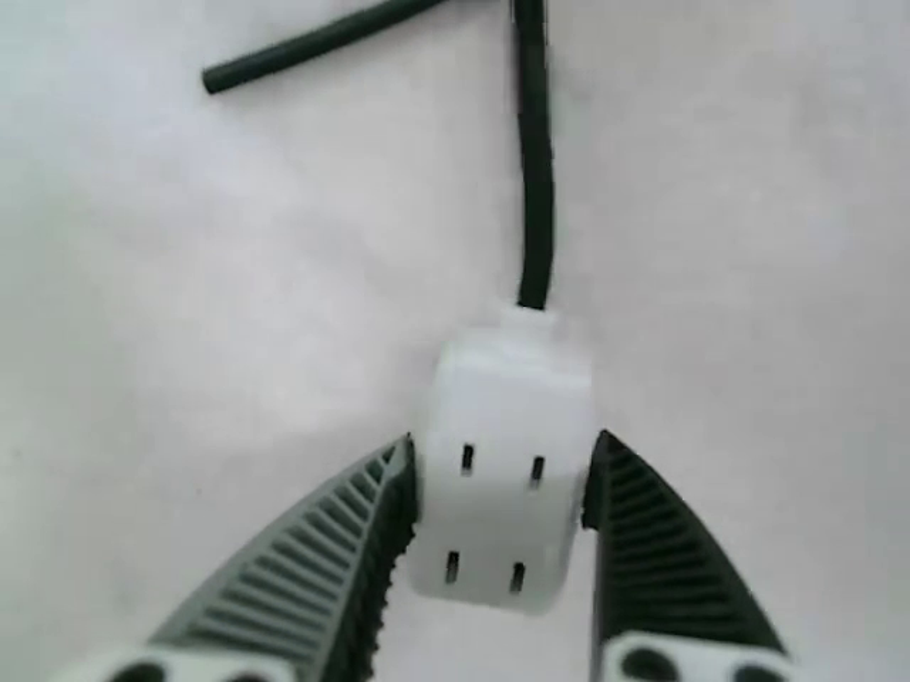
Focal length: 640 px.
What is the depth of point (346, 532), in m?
0.099
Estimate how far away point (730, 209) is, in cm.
11.4
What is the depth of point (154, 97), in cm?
11.5
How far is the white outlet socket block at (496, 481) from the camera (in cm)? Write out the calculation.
True size ≈ 5.3 cm
Edge pixels: (476, 603), (526, 309)
Apparent size = √((526 - 476)² + (603 - 309)²) = 298 px
Depth = focal length × true size / apparent size = 640 × 5.3 / 298 = 11.4 cm
